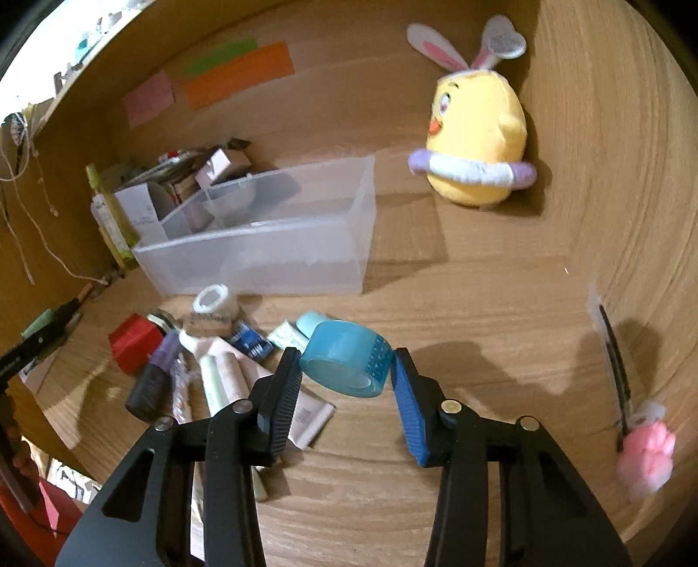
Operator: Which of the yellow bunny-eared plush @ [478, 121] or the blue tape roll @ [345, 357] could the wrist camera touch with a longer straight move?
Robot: the yellow bunny-eared plush
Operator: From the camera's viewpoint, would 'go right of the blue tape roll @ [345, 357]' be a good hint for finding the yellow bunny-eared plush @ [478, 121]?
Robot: yes
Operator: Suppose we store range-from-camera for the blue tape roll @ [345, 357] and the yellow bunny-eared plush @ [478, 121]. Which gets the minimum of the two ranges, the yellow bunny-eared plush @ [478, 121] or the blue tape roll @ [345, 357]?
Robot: the blue tape roll
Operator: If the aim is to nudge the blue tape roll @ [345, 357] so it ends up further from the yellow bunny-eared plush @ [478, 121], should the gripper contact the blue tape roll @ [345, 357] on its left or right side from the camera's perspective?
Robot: right
